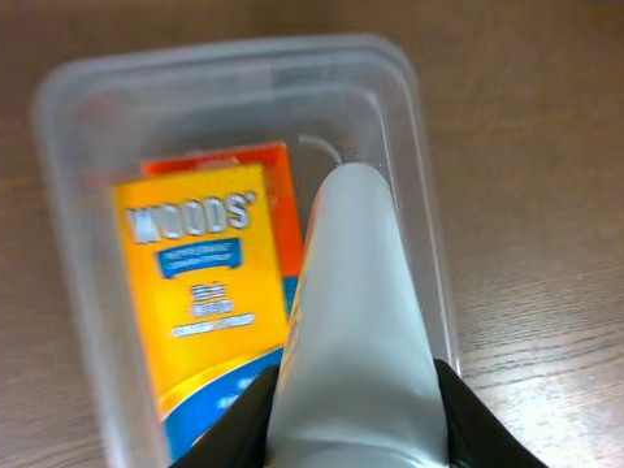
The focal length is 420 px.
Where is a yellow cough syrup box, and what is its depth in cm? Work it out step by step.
Position in the image: (195, 220)
Endpoints: (138, 322), (284, 296)
Apparent size = sqrt((284 - 138)**2 + (322 - 296)**2) = 148 px
Actual size ~ 5.5 cm
Depth = focal length * actual size / apparent size = 420 * 5.5 / 148 = 15.6 cm
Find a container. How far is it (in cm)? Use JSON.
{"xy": [316, 92], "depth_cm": 25.4}
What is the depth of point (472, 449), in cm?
6.1
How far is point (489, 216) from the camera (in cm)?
28.1
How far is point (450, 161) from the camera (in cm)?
27.3
